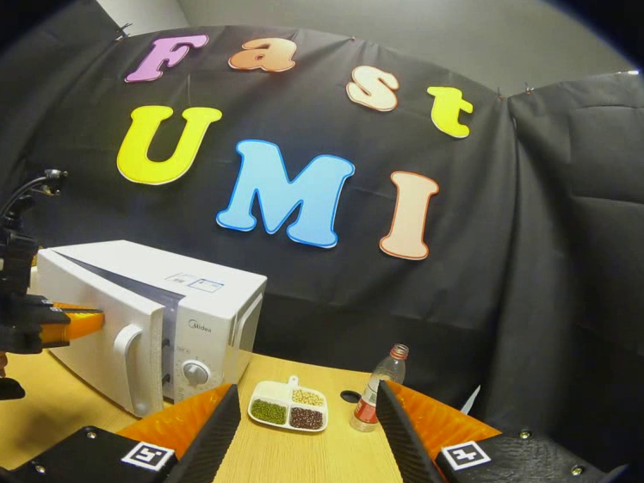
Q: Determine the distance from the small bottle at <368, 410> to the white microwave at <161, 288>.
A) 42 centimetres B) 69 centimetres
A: A
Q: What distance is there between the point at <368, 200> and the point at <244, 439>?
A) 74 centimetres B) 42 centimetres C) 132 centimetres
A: A
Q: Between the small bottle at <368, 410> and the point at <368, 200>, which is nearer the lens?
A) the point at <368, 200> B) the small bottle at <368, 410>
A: B
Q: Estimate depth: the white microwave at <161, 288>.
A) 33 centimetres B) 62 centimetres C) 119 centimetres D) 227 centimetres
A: A
